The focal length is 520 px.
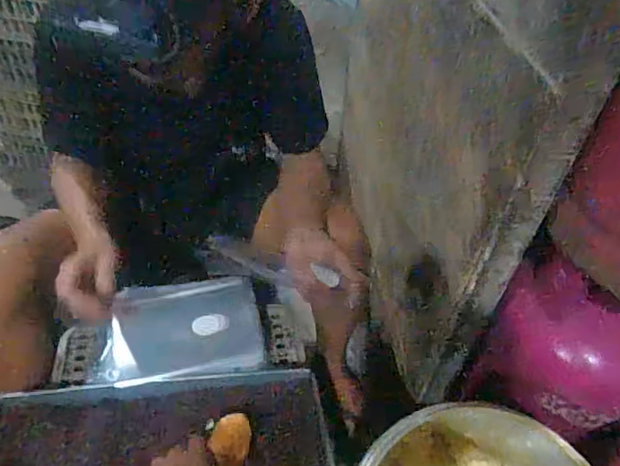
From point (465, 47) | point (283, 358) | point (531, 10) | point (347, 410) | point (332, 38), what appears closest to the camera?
point (531, 10)

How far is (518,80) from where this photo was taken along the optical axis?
562 mm

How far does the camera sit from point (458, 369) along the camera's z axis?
816 mm

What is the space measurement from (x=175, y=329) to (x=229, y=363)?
0.332ft

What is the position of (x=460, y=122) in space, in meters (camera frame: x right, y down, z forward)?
(0.203, -0.148, 0.701)

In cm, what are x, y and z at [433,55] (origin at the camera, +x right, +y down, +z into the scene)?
(18.9, -27.2, 79.6)

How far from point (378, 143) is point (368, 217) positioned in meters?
0.17

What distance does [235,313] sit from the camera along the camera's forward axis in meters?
0.84

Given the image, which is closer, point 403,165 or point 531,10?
point 531,10

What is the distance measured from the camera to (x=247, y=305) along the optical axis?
0.85 meters

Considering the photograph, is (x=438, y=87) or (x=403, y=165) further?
(x=403, y=165)

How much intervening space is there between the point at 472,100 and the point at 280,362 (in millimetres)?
524

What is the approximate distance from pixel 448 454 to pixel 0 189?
1395 millimetres

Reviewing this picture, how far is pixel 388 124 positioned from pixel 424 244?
0.30 metres

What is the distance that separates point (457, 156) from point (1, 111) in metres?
1.29

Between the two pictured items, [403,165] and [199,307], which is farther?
[403,165]

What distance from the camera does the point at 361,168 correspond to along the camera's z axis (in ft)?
4.23

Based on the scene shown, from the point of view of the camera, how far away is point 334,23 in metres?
1.44

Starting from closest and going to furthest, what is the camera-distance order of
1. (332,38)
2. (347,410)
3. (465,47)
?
(465,47) → (347,410) → (332,38)

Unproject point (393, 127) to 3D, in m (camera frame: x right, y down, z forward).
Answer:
(0.160, -0.203, 1.001)

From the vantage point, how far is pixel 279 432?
0.79 meters

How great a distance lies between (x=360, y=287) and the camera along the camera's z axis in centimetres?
104.5

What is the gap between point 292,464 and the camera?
766mm
